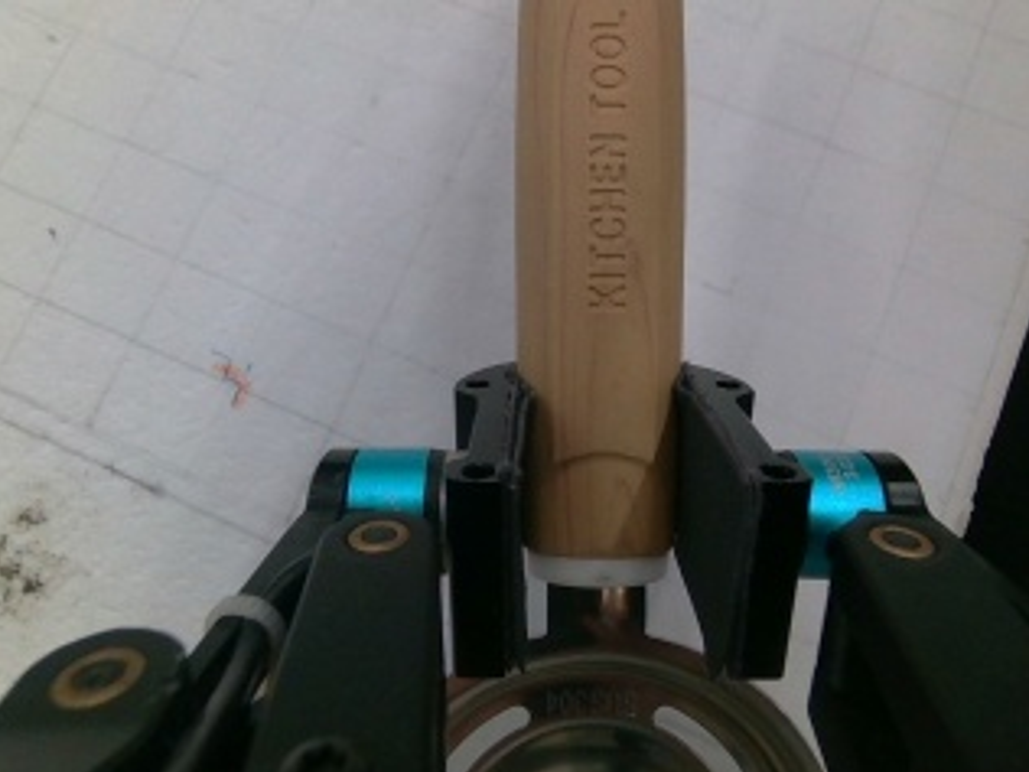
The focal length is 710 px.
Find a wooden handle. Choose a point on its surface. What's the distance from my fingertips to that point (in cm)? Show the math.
Where the fingertips would meet: at (587, 437), depth ≈ 11.4 cm
Wooden handle: at (600, 89), depth ≈ 8.9 cm
Forward = object depth − fingertip depth = 8.9 − 11.4 = -2.5 cm
Right of the fingertips ≈ 0.0 cm
Down from the fingertips ≈ -4.5 cm
Straight-line distance = √(forward² + right² + down²) = √((-2.5)² + 0.0² + (-4.5)²) = 5.1 cm
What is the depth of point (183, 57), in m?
0.159
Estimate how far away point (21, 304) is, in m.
0.150
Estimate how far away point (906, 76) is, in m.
0.154
